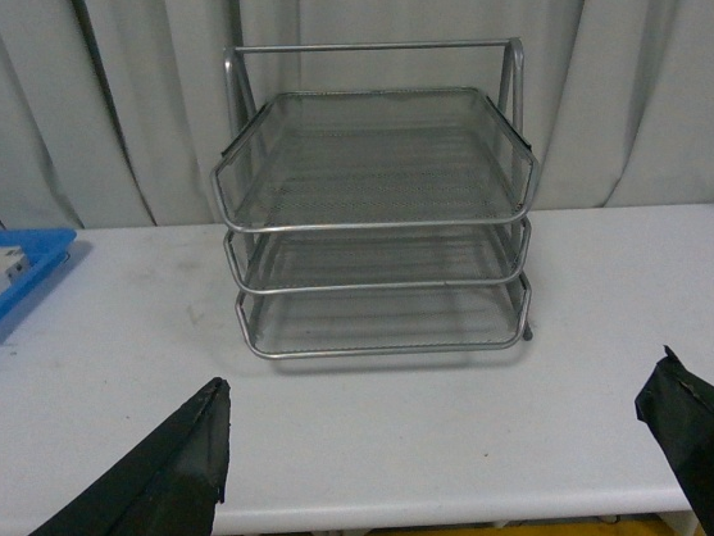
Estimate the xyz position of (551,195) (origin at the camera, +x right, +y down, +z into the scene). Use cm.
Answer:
(28.1, -10.5, 72.5)

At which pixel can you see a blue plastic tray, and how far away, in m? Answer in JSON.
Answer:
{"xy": [24, 289], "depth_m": 0.615}

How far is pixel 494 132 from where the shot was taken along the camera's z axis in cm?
56.1

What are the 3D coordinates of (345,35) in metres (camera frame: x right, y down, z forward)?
(-0.013, -0.276, 0.602)

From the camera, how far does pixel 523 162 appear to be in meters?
0.41

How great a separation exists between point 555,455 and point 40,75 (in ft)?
2.26

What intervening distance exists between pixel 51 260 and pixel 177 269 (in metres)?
0.15

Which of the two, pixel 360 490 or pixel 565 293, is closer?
pixel 360 490

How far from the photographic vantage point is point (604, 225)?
719 mm

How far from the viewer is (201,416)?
8.6 cm

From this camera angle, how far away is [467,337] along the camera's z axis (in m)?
0.52

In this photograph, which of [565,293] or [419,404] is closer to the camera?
[419,404]

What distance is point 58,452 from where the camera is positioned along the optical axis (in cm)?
42.9

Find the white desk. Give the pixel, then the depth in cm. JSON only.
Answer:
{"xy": [390, 427], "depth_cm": 43.2}

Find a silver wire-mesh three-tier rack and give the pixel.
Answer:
(377,196)

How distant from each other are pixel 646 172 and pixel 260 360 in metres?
0.58

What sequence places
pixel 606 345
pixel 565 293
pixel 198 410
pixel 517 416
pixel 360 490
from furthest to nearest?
pixel 565 293 > pixel 606 345 > pixel 517 416 > pixel 360 490 > pixel 198 410

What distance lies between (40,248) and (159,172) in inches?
7.12

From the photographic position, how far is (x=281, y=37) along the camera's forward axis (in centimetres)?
60.4

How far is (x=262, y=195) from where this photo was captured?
500 millimetres
